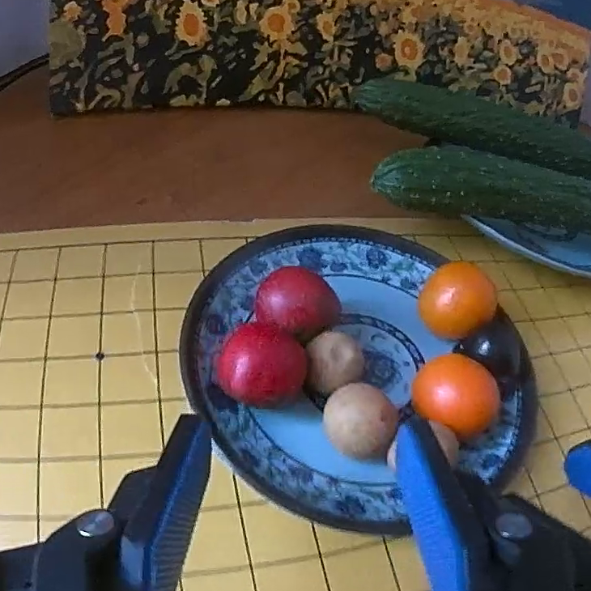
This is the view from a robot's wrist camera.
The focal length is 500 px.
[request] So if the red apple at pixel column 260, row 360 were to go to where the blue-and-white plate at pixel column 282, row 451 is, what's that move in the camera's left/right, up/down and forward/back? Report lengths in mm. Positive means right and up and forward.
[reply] 7, -33, 6
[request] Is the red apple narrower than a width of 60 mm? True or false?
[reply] True.
